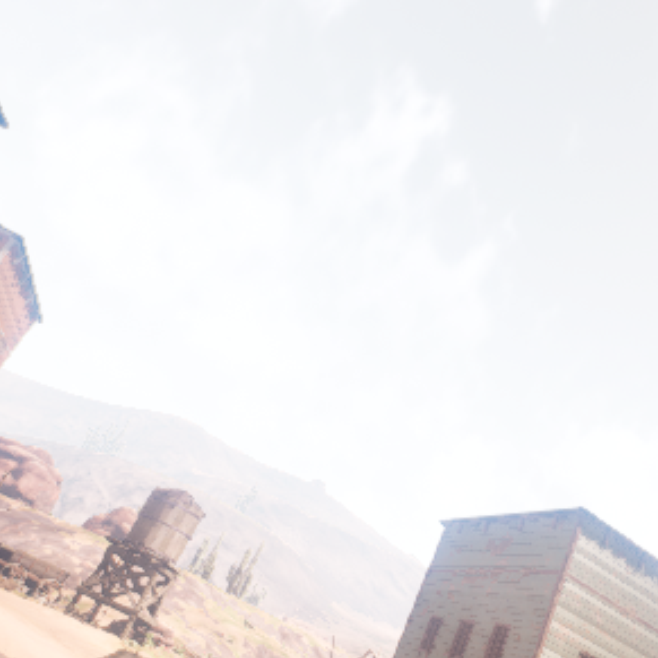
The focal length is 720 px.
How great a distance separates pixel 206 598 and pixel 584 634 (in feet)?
111

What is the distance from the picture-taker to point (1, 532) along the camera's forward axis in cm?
4721

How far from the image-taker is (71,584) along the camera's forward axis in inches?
1649

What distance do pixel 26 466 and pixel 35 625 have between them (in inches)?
1563

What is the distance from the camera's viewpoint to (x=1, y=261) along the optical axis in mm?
29781

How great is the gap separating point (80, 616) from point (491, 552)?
22.3 m

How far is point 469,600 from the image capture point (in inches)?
946

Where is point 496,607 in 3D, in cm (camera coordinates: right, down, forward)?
(566, 937, 2249)

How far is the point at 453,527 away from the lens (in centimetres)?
2800

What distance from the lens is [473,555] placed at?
25505 mm

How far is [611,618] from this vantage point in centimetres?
2091

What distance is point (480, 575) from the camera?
24353mm

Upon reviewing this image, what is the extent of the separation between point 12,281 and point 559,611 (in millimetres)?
24498

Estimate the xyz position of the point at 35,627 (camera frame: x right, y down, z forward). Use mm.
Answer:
(-9008, 9706, 24012)

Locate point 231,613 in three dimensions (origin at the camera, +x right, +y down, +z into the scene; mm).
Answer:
(-6307, 20140, 50102)

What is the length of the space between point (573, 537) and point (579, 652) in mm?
3534

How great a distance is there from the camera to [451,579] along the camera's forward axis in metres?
25.8
